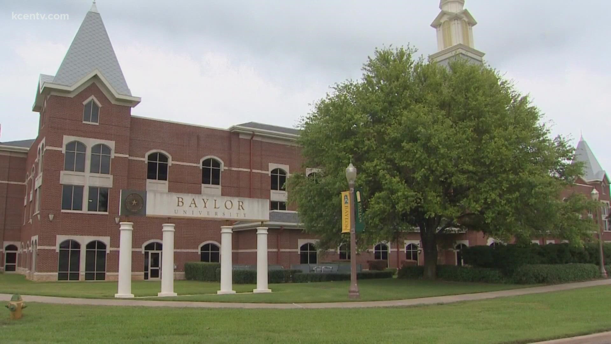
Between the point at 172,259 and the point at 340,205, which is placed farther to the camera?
the point at 340,205

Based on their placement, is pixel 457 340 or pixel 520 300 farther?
pixel 520 300

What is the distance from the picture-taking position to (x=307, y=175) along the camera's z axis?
30.9m

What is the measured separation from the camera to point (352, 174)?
17984 mm

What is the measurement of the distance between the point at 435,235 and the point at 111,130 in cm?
2236

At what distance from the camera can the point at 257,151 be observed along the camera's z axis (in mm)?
42469

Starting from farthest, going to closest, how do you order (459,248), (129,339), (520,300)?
1. (459,248)
2. (520,300)
3. (129,339)

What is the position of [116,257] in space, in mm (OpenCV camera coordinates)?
(-12447, 5640, 35219)

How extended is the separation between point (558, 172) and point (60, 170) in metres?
29.3

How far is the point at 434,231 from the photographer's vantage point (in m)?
27.2

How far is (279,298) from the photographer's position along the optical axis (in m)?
17.5

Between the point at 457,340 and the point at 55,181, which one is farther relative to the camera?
the point at 55,181

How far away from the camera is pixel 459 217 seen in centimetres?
2627

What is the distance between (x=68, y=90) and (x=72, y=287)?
46.4ft

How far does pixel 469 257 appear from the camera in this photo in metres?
28.6

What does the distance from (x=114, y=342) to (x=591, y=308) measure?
12.9m

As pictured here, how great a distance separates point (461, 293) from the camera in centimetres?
2084

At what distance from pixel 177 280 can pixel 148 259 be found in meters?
3.02

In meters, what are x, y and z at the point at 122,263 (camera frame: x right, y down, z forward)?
(-6.39, 3.21, 18.67)

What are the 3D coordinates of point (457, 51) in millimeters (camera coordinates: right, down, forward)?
(13296, -10562, 46781)

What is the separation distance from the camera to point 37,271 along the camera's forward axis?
107ft

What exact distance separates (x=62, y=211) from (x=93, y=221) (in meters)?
1.95

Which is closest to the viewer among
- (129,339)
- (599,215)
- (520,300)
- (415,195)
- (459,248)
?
(129,339)
